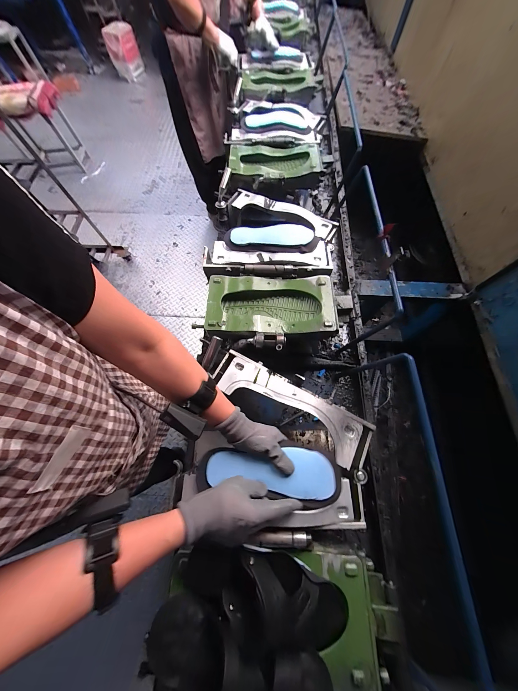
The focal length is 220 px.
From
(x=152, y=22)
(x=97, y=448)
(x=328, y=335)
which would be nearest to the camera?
(x=97, y=448)

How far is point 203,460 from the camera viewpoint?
44.7cm

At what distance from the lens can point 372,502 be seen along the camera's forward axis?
1.829 feet

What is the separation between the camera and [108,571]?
10.18 inches

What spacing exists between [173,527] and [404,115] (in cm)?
194.7

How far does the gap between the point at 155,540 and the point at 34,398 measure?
0.807ft

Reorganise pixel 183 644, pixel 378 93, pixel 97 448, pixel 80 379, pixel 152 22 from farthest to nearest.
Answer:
pixel 378 93, pixel 152 22, pixel 183 644, pixel 97 448, pixel 80 379

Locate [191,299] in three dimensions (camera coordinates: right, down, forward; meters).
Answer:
(-0.480, -0.330, 1.575)

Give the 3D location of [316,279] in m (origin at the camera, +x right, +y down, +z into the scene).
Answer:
(0.156, -0.180, 0.602)

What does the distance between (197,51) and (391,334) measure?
5.629ft

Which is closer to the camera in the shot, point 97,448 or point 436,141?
point 97,448

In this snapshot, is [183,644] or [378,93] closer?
[183,644]

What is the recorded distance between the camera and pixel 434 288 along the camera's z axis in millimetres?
916

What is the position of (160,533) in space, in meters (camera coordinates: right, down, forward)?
(-0.134, 0.255, 0.299)

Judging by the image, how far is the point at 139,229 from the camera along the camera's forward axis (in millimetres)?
1822

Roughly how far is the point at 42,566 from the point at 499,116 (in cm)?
189.9

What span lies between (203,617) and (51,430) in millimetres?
407

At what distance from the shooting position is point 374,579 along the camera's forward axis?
406 mm

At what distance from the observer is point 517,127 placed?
3.188 feet

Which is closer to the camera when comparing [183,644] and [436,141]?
[183,644]

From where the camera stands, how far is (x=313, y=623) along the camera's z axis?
14.10 inches

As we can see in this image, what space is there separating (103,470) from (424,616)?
152.1 cm

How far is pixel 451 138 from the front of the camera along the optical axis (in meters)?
1.059
